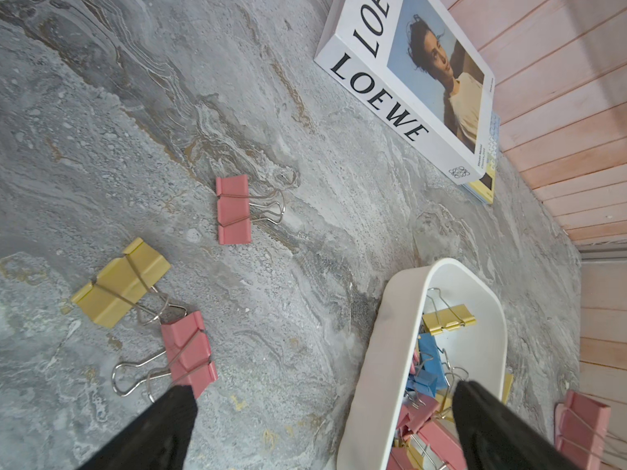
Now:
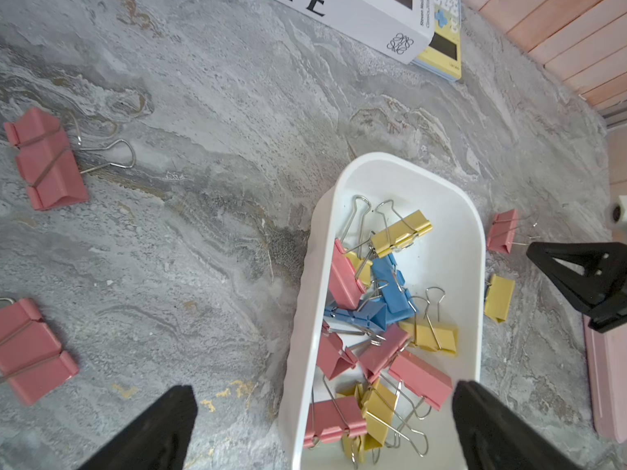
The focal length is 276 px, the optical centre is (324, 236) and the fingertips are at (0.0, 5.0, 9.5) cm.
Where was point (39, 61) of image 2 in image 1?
[241, 136]
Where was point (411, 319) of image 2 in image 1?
[442, 391]
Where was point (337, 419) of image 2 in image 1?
[395, 465]
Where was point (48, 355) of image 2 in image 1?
[202, 361]
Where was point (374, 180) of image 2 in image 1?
[444, 277]
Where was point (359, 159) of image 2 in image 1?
[440, 260]
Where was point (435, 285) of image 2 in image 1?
[460, 366]
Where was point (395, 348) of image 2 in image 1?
[430, 414]
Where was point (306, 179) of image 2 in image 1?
[383, 257]
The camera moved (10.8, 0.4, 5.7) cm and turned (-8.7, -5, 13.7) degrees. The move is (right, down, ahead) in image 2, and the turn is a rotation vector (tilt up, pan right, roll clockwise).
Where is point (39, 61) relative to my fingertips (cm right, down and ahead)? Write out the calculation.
In image 1: (241, 136)
Lens distortion: small
Corrected for the turn = (241, 136) rotated by (8.7, 5, -13.7) degrees = (235, 111)
Shift in x = 235 - 39 = 196 px
Pixels from centre = 235 - 324 = -89 px
Depth = (focal length × move right - pixels from centre × move ahead) / shift = (276 × 10.8 - (-89) × 5.7) / 196 = (2980.8 - (-507.3)) / 196 = 3488.1 / 196 = 17.8 cm
Right of the camera ≈ -18.4 cm
Down from the camera ≈ -10.6 cm
From the fingertips = (right, down, depth) - fingertips = (-18.4, -10.6, 17.8) - (0.0, 5.0, 9.5) = (-18.4, -15.6, 8.3) cm
Between the fingers? no
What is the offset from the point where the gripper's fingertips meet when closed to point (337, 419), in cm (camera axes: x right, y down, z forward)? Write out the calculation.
In image 1: (395, 465)
Lens distortion: small
Corrected for the turn = (395, 465) rotated by (8.7, 5, -13.7) degrees = (457, 385)
Shift in x = 457 - 337 = 120 px
Pixels from centre = 457 - 324 = 133 px
Depth = (focal length × move right - pixels from centre × move ahead) / shift = (276 × 10.8 - 133 × 5.7) / 120 = (2980.8 - 758.1) / 120 = 2222.7 / 120 = 18.5 cm
Right of the camera ≈ 0.9 cm
Down from the camera ≈ 11.5 cm
From the fingertips = (right, down, depth) - fingertips = (0.9, 11.5, 18.5) - (0.0, 5.0, 9.5) = (0.9, 6.5, 9.0) cm
Between the fingers? no
